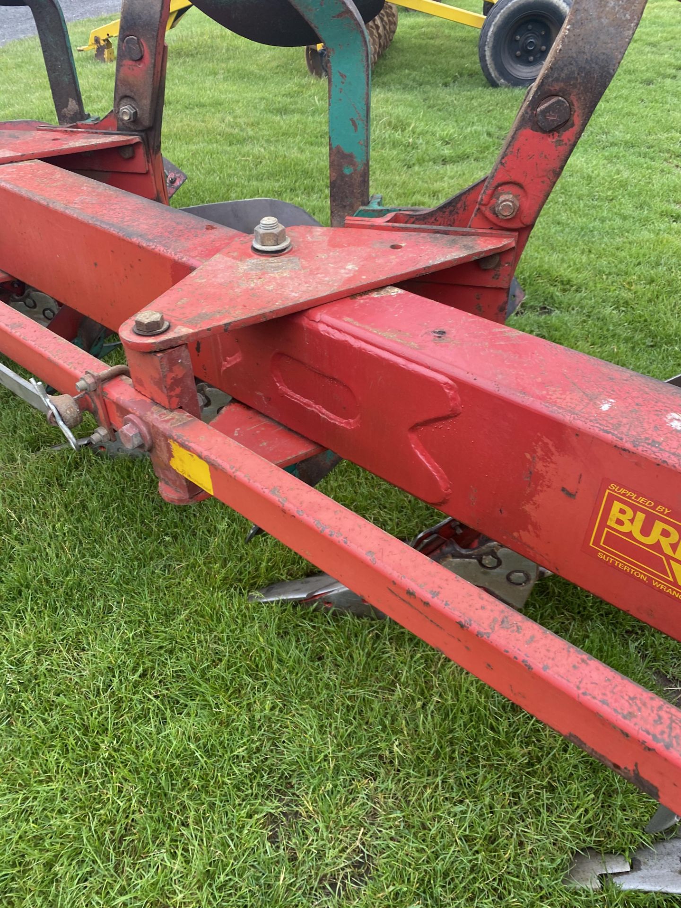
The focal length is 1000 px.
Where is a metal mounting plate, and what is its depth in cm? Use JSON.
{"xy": [301, 277], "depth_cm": 110.7}
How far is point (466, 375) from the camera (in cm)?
95.6
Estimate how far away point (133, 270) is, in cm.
128.8
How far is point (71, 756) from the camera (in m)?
1.160
